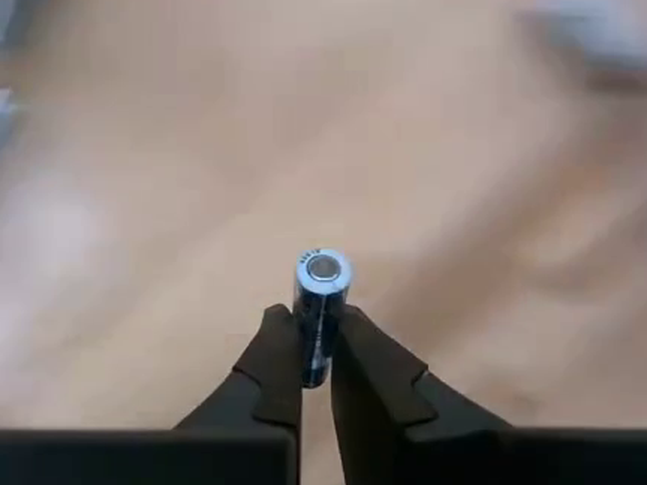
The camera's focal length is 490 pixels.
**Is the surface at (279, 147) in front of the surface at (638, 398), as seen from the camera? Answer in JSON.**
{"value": true}

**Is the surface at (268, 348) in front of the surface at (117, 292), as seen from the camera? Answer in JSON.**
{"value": true}

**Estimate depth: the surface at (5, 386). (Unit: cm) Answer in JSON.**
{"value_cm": 17.8}

